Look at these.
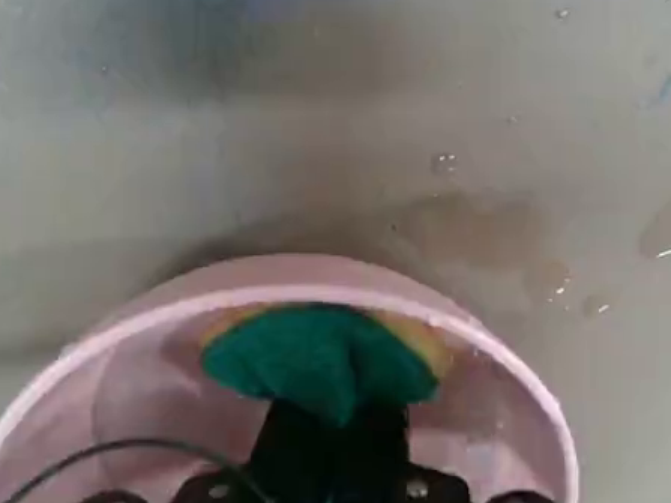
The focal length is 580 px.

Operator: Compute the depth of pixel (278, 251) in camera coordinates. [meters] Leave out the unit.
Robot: 0.164
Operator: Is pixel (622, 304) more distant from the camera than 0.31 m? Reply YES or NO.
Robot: NO
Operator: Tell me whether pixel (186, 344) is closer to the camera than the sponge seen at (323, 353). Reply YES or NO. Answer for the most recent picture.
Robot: NO
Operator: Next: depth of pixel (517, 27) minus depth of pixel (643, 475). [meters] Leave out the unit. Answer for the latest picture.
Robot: -0.071
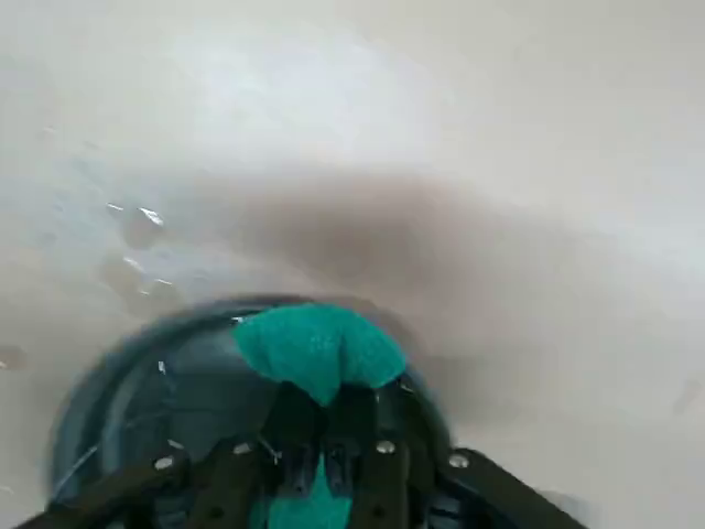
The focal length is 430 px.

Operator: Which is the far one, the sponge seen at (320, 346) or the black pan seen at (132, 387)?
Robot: black pan
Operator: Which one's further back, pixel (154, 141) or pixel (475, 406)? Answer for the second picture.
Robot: pixel (475, 406)
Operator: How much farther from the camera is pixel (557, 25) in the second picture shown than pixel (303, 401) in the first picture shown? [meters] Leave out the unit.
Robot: 0.025
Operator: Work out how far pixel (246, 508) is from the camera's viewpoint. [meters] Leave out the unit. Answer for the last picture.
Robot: 0.081
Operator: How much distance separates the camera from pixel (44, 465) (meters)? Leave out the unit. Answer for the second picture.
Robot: 0.196
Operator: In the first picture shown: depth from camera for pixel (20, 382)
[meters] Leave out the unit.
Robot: 0.176
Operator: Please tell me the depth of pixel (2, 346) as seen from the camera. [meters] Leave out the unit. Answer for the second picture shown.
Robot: 0.183
